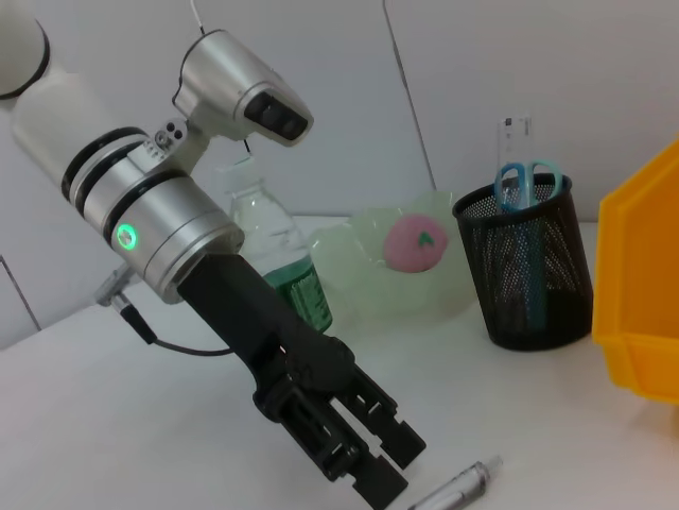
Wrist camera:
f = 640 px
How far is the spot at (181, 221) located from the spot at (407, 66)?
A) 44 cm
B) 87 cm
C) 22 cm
A) 44 cm
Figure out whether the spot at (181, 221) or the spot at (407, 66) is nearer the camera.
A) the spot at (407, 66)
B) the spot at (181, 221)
B) the spot at (181, 221)
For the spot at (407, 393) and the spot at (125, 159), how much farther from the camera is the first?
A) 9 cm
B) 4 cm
A) 9 cm
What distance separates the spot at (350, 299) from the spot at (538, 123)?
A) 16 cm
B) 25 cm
B) 25 cm
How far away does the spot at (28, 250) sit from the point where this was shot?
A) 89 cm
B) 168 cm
A) 89 cm
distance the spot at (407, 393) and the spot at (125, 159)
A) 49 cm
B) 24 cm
B) 24 cm
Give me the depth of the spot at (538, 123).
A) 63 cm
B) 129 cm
A) 63 cm
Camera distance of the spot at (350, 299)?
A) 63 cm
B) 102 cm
A) 63 cm
